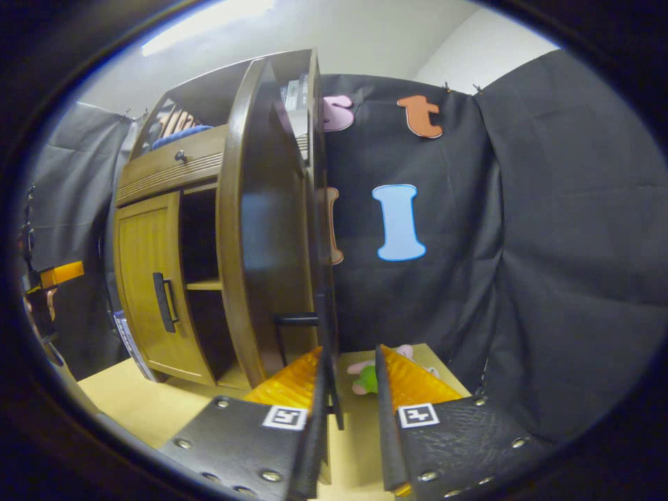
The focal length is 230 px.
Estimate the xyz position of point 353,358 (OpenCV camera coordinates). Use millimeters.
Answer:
(54, 386, 627)

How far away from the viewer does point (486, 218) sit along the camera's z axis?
0.750 meters

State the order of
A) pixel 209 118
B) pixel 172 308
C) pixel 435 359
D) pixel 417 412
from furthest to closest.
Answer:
1. pixel 209 118
2. pixel 435 359
3. pixel 172 308
4. pixel 417 412

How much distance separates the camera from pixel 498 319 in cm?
73.1

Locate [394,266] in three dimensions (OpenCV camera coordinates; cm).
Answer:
(21.4, 6.5, 76.4)

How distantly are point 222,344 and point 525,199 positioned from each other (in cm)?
114.9

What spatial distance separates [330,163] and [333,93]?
0.455m

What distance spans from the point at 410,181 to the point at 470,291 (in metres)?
0.549

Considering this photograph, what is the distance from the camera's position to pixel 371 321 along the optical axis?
760 mm

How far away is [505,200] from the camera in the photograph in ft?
2.292

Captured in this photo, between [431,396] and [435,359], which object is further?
[435,359]

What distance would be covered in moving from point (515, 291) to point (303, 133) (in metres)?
0.926

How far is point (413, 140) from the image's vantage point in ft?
2.564

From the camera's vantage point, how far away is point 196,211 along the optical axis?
1.626 feet

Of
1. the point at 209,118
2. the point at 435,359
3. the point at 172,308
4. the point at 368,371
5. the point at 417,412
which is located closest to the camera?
the point at 417,412

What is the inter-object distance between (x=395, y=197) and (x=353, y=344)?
0.631 meters

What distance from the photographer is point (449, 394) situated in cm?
7.1

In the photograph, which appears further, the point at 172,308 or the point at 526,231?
the point at 526,231

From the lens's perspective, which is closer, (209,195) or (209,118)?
(209,195)

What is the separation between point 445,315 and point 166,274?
3.003 ft

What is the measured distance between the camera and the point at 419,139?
78.1 cm

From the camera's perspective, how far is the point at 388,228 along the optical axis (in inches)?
29.90

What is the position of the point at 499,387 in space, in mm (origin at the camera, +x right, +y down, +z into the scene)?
(748, 722, 630)
